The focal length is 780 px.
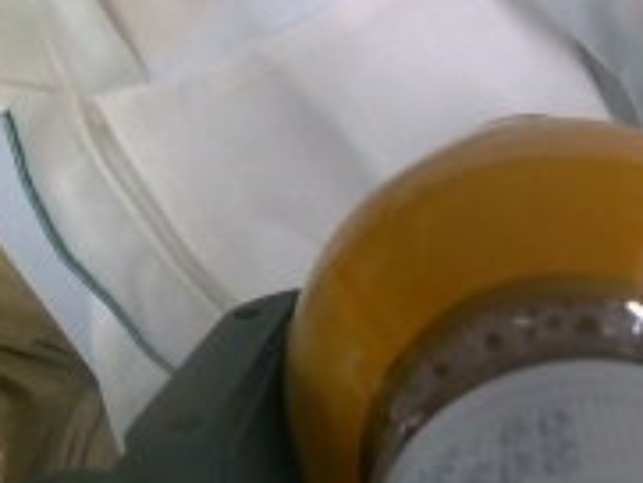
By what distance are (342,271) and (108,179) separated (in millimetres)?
161

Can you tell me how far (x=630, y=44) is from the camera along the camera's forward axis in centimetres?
19.8

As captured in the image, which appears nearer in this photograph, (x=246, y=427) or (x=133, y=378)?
(x=246, y=427)

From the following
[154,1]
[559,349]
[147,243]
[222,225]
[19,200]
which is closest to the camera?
[559,349]

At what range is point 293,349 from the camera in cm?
8.7

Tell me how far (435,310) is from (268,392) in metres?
0.023

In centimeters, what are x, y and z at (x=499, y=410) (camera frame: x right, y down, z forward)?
(1.4, 1.3, 6.0)

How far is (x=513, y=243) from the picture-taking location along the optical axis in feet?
0.240

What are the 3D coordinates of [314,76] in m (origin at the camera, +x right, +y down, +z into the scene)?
(-0.001, -0.054, 0.266)

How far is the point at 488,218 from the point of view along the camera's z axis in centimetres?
7.5

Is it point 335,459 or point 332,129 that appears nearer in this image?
point 335,459

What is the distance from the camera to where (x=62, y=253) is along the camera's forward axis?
20.3 cm

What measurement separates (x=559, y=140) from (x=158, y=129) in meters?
0.188

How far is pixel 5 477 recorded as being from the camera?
1.313ft

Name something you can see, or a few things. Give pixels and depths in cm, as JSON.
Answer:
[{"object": "bottle", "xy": [570, 310], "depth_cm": 6.8}]

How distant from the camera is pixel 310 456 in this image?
0.086 m

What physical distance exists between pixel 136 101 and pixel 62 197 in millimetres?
50

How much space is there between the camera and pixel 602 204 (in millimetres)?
72
